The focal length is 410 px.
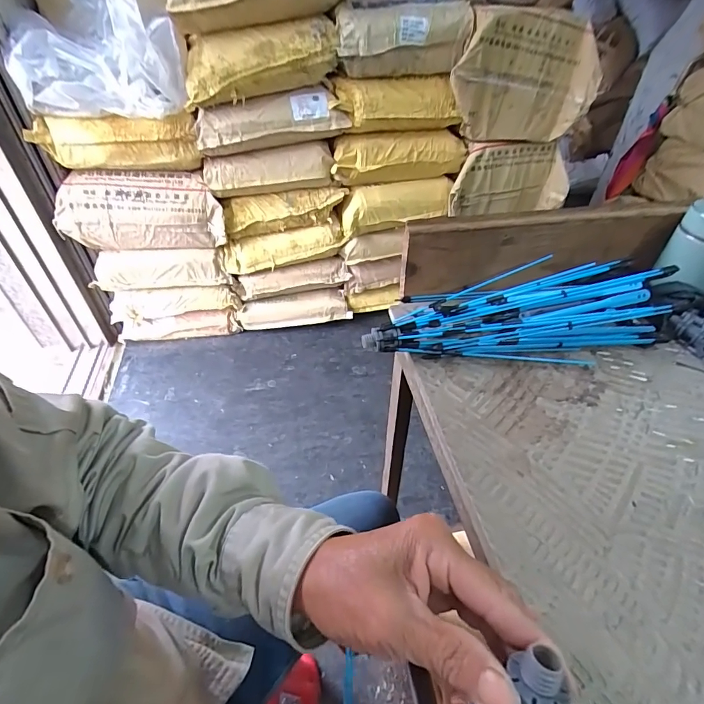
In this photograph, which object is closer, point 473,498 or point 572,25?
point 473,498

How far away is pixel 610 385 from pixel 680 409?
0.058 m

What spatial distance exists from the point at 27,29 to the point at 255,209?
0.634 meters

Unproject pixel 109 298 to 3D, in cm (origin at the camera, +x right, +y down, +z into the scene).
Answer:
(-79.1, -17.6, 134.3)

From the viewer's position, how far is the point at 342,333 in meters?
1.550

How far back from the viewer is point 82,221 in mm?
1168

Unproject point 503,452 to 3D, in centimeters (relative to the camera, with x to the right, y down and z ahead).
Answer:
(12.7, 8.4, 34.4)

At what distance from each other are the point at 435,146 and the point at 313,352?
78.4 centimetres

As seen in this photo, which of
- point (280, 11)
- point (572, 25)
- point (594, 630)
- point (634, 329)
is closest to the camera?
point (594, 630)

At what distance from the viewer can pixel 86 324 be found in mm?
1443

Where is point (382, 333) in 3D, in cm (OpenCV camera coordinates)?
(3.0, -1.8, 40.6)

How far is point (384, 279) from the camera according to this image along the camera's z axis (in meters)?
1.521

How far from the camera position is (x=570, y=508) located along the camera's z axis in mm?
310

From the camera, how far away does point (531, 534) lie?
29.5 centimetres

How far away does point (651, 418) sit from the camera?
14.65 inches

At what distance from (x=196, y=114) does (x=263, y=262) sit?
0.468 m

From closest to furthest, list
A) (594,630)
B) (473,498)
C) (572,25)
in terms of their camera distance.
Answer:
(594,630) → (473,498) → (572,25)

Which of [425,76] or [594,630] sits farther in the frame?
[425,76]

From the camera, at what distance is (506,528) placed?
0.978 ft

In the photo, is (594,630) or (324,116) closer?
(594,630)

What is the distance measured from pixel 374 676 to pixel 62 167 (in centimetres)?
145.5

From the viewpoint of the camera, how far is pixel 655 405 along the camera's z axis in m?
0.383

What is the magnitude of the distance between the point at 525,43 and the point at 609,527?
1.259m
